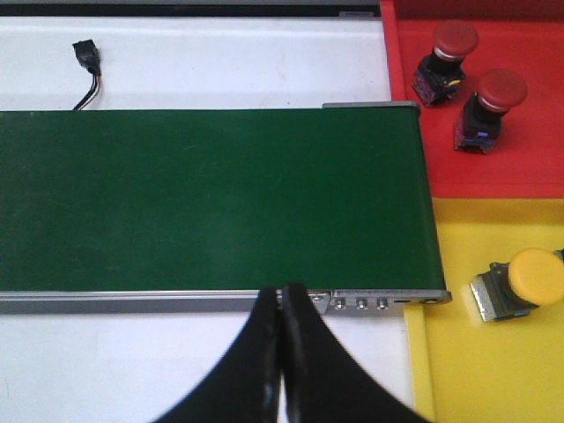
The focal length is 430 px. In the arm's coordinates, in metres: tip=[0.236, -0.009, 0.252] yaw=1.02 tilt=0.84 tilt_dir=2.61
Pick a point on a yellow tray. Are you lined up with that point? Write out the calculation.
Yellow tray: pixel (480, 372)
Going straight down, the gripper lands at: (299, 391)
Gap right in the image: about 0.137 m
Gap up in the image: about 0.012 m
Image right, in the arm's axes = (cos(yaw), sin(yaw)) = (cos(1.02), sin(1.02)) = (0.523, 0.852)
Image up, in the arm's axes = (-sin(yaw), cos(yaw)) = (-0.852, 0.523)
Move = gap right * image right + gap up * image up = 0.137 * (0.523, 0.852) + 0.012 * (-0.852, 0.523) = (0.061, 0.123) m
New position = tip + move = (0.236, -0.009) + (0.061, 0.123) = (0.297, 0.114) m
Length of the move = sqrt(0.061^2 + 0.123^2) = 0.137 m
Lined up (within 0.02 m)? 0.137 >= 0.02, so no
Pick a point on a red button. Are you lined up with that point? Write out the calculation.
Red button: pixel (455, 35)
Going straight down, the gripper lands at: (299, 391)
Gap right in the image: about 0.142 m
Gap up in the image: about 0.271 m
Image right, in the arm's axes = (cos(yaw), sin(yaw)) = (cos(1.02), sin(1.02)) = (0.523, 0.852)
Image up, in the arm's axes = (-sin(yaw), cos(yaw)) = (-0.852, 0.523)
Move = gap right * image right + gap up * image up = 0.142 * (0.523, 0.852) + 0.271 * (-0.852, 0.523) = (-0.157, 0.263) m
New position = tip + move = (0.236, -0.009) + (-0.157, 0.263) = (0.079, 0.254) m
Length of the move = sqrt((-0.157)^2 + 0.263^2) = 0.306 m
Lined up (within 0.02 m)? 0.306 >= 0.02, so no
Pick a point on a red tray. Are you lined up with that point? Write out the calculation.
Red tray: pixel (523, 167)
Going straight down, the gripper lands at: (299, 391)
Gap right in the image: about 0.212 m
Gap up in the image: about 0.186 m
Image right, in the arm's axes = (cos(yaw), sin(yaw)) = (cos(1.02), sin(1.02)) = (0.523, 0.852)
Image up, in the arm's axes = (-sin(yaw), cos(yaw)) = (-0.852, 0.523)
Move = gap right * image right + gap up * image up = 0.212 * (0.523, 0.852) + 0.186 * (-0.852, 0.523) = (-0.048, 0.278) m
New position = tip + move = (0.236, -0.009) + (-0.048, 0.278) = (0.188, 0.269) m
Length of the move = sqrt((-0.048)^2 + 0.278^2) = 0.282 m
Lined up (within 0.02 m)? 0.282 >= 0.02, so no
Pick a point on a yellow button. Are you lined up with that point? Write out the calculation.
Yellow button: pixel (535, 269)
Going straight down, the gripper lands at: (299, 391)
Gap right in the image: about 0.158 m
Gap up in the image: about 0.066 m
Image right, in the arm's axes = (cos(yaw), sin(yaw)) = (cos(1.02), sin(1.02)) = (0.523, 0.852)
Image up, in the arm's axes = (-sin(yaw), cos(yaw)) = (-0.852, 0.523)
Move = gap right * image right + gap up * image up = 0.158 * (0.523, 0.852) + 0.066 * (-0.852, 0.523) = (0.026, 0.169) m
New position = tip + move = (0.236, -0.009) + (0.026, 0.169) = (0.262, 0.160) m
Length of the move = sqrt(0.026^2 + 0.169^2) = 0.171 m
Lined up (within 0.02 m)? 0.171 >= 0.02, so no
